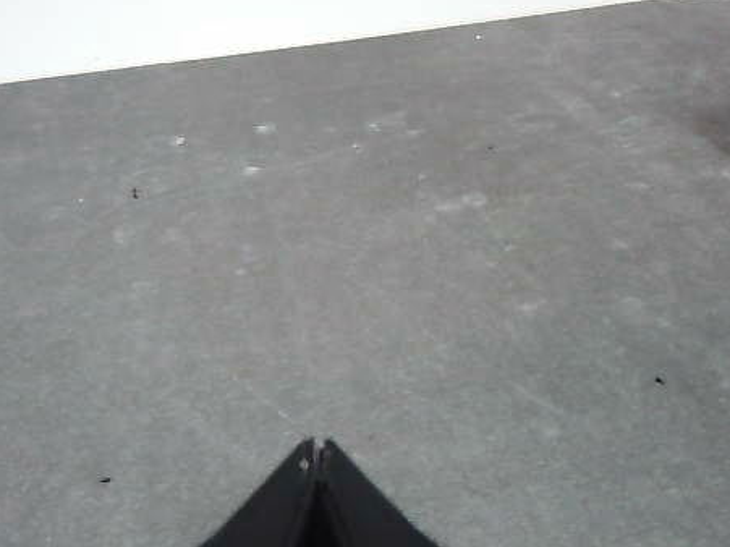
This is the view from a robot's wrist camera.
### between point <729, 327> and point <340, 512> which is further from camera
Use a full sentence.
Between point <729, 327> and point <340, 512>, the one lying at greater depth is point <729, 327>.

### Estimate the distance from the camera to point <724, 400>. Measure in mm. Roughly is fine. Use a full sentence.
Measured from the camera, point <724, 400> is 285 millimeters away.

### 140 millimeters: is point <65, 505> farther than that from the camera?
Yes

### From this vantage point, how far off is point <345, 531> in mm? Roughly is fine. Use a full sentence.
Point <345, 531> is at a depth of 94 millimeters.

### Pick the nearer of point <386, 248> and point <494, 5>. Use a full sentence.
Of point <386, 248> and point <494, 5>, the camera is closer to point <386, 248>.

